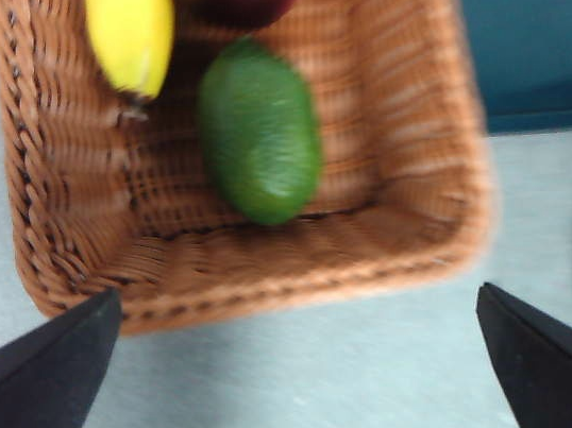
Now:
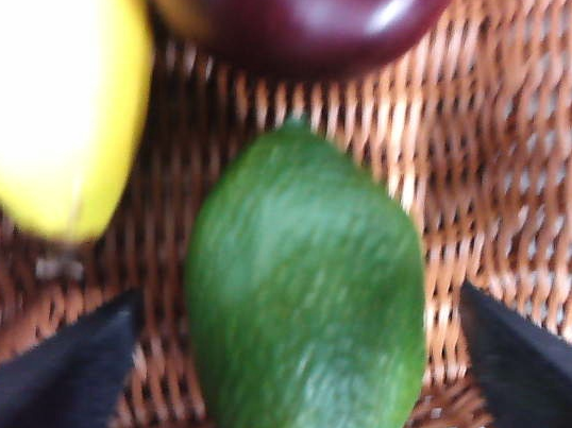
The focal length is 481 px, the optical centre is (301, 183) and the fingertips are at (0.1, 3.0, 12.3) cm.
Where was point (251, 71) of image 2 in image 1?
[218, 21]
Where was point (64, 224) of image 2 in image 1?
[139, 83]
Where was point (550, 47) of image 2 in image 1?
[381, 8]
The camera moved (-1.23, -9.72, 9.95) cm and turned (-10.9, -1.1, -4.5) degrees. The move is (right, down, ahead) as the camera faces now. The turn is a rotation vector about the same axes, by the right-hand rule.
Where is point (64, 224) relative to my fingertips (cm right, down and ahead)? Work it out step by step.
Same point in image 1: (139, 83)
Lens distortion: small
Without the rotation = (139, 83) rotated by (10.9, 1.1, 4.5) degrees = (152, -30)
Shift in y = -30 - 224 = -254 px
Pixels from centre = -30 - 183 = -213 px
Depth = (focal length × move down - pixels from centre × move ahead) / shift = (481 × (-9.72) - (-213) × 9.95) / (-254) = (-4675.32 - (-2119.35)) / (-254) = -2555.97 / (-254) = 10.1 cm
Right of the camera = (x - centre x) × depth / focal length = (64 - 301) × 10.1 / 481 = -5.0 cm
Down from the camera = (y - centre y) × depth / focal length = (224 - 183) × 10.1 / 481 = 0.9 cm
From the fingertips = (right, down, depth) - fingertips = (-5.0, 0.9, 10.1) - (0.1, 3.0, 12.3) = (-5.1, -2.1, -2.2) cm
Between the fingers? no
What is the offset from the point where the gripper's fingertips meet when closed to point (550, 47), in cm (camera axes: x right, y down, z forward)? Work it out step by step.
Same point in image 1: (381, 8)
Lens distortion: small
Without the rotation = (381, 8) rotated by (10.9, 1.1, 4.5) degrees = (417, -97)
Shift in y = -97 - 47 = -144 px
Pixels from centre = -97 - 183 = -280 px
Depth = (focal length × move down - pixels from centre × move ahead) / shift = (481 × (-9.72) - (-280) × 9.95) / (-144) = (-4675.32 - (-2786)) / (-144) = -1889.32 / (-144) = 13.1 cm
Right of the camera = (x - centre x) × depth / focal length = (550 - 301) × 13.1 / 481 = 6.8 cm
Down from the camera = (y - centre y) × depth / focal length = (47 - 183) × 13.1 / 481 = -3.7 cm
From the fingertips = (right, down, depth) - fingertips = (6.8, -3.7, 13.1) - (0.1, 3.0, 12.3) = (6.7, -6.7, 0.8) cm
Between the fingers? no
